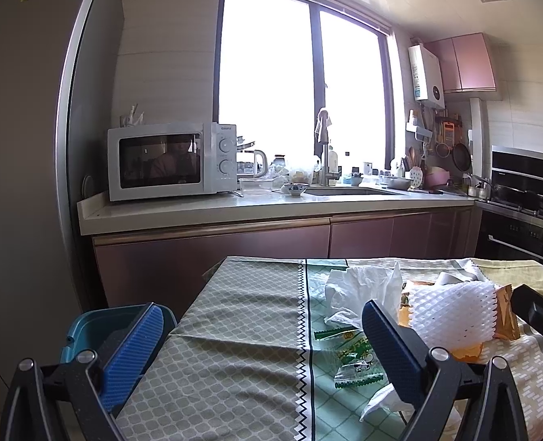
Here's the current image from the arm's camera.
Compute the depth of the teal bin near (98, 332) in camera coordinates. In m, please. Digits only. 0.345
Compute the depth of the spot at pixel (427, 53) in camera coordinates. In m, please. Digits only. 1.428
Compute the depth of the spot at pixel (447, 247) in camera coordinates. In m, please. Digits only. 1.253
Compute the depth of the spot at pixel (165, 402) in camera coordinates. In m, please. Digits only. 0.161
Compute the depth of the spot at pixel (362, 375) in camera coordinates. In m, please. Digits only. 0.197
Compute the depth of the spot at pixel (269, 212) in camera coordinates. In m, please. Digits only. 0.706
